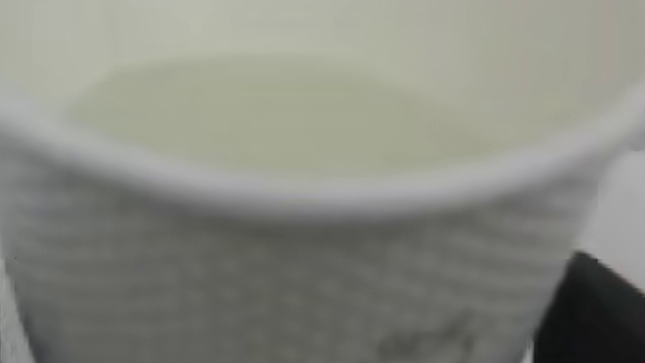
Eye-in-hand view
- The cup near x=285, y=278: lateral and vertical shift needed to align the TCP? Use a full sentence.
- To point right at the cup near x=285, y=278, I need to shift 0.0 in right and 1.2 in up.
